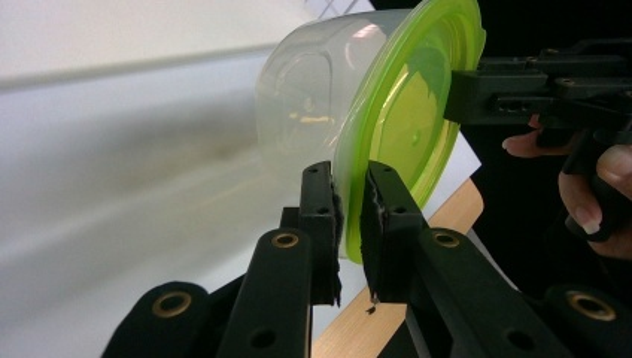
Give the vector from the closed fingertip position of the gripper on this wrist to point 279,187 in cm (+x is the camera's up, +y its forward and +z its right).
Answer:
(0.0, 14.6, -3.9)

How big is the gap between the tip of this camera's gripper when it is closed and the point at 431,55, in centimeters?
7.0

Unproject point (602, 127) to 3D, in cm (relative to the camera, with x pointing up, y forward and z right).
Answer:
(2.1, 13.1, 11.8)

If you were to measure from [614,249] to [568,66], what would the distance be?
12.7cm

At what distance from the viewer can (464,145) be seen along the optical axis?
46.7cm

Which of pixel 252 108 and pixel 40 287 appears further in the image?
pixel 252 108

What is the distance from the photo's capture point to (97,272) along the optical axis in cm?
16.9

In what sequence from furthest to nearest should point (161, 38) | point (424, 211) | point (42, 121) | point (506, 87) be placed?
point (424, 211), point (161, 38), point (42, 121), point (506, 87)

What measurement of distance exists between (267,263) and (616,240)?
0.791 feet

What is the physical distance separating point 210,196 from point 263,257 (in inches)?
6.66

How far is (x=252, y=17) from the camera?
308mm

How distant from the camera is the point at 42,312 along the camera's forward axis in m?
0.151

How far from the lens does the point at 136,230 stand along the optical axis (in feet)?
0.616

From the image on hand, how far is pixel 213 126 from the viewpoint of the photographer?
24.8cm

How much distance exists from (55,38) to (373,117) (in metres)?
0.212

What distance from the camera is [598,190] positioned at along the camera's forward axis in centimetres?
18.3

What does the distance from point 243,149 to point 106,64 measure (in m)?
0.105

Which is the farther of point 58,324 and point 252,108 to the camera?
point 252,108

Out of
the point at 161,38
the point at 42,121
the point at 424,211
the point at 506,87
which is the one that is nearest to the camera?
the point at 506,87

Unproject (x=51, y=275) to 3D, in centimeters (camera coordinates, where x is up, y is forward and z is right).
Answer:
(-4.8, 15.8, -13.0)

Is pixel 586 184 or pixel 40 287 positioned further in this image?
pixel 586 184

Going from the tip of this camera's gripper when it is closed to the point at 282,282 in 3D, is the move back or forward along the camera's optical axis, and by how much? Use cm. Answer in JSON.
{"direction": "back", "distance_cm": 5.4}

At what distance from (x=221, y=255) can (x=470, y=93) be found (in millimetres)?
171

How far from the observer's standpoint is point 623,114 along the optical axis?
0.128 meters

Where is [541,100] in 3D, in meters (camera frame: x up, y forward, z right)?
(0.034, 0.141, 0.100)

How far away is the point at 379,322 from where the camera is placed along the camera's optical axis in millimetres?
278

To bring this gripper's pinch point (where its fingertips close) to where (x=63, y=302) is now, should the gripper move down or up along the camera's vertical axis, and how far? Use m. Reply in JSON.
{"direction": "down", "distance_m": 0.054}
